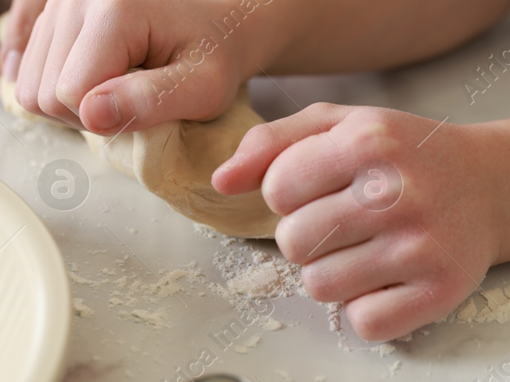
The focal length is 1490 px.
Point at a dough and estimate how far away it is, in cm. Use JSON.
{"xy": [178, 162], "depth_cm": 82.0}
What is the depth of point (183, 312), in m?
0.770
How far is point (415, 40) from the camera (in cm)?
100.3
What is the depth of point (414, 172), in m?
0.755
